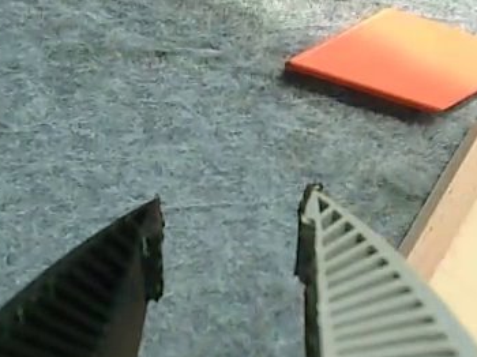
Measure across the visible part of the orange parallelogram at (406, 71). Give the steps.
Actual size: about 2.6 cm
Endpoints: (397, 102), (423, 17)
Size in the image = sqrt((423 - 397)^2 + (102 - 17)^2) = 89 px
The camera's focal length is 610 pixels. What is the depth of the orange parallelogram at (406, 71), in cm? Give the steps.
Depth = focal length * actual size / size in the image = 610 * 2.6 / 89 = 17.8 cm
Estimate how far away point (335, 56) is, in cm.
18.1
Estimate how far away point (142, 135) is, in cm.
18.4
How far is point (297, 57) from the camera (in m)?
0.180
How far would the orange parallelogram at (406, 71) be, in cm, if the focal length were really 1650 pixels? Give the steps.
Depth = focal length * actual size / size in the image = 1650 * 2.6 / 89 = 48.2 cm
